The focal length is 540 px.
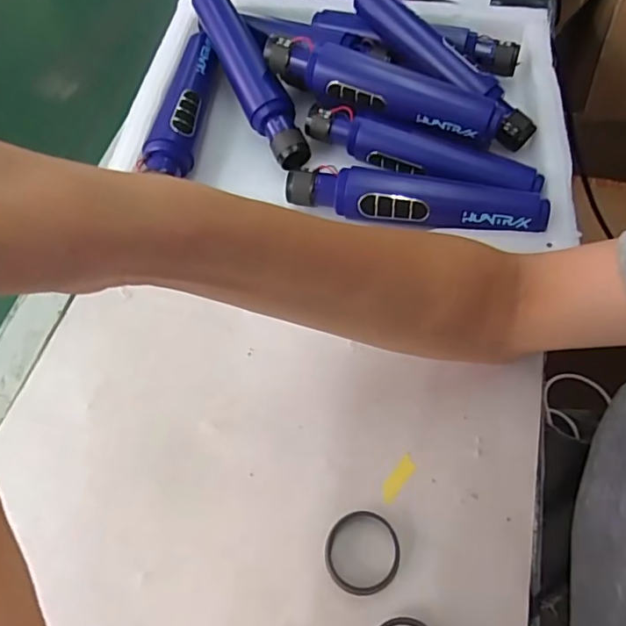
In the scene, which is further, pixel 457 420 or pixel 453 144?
pixel 453 144

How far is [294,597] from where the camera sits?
315 mm

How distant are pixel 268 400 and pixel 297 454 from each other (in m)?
0.040

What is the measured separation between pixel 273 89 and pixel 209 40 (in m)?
0.088

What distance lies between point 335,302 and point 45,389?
0.764ft

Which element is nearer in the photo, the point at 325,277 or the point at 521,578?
the point at 325,277

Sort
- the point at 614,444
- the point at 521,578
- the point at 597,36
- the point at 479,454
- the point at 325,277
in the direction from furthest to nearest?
the point at 597,36 → the point at 614,444 → the point at 479,454 → the point at 521,578 → the point at 325,277

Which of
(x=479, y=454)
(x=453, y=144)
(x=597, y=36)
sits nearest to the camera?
(x=479, y=454)

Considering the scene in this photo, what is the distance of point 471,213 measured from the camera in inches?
14.76

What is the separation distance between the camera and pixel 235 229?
0.212 m

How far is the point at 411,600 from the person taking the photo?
30.7 cm

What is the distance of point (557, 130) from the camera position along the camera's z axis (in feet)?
1.390

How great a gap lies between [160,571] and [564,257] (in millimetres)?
298

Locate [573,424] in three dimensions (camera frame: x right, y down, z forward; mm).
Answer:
(250, 106, 507)

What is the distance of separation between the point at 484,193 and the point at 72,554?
0.351 meters

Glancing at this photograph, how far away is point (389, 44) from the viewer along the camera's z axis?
458mm

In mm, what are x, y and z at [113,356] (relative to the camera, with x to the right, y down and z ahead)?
(-136, 29, 381)

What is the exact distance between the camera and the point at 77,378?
37.9 centimetres

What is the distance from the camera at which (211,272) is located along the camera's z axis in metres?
0.221

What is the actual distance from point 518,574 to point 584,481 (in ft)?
0.539

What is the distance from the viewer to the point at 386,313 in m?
0.278

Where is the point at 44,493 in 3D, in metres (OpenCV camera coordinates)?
(-0.165, 0.111, 0.350)

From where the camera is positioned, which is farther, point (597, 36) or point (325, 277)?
point (597, 36)
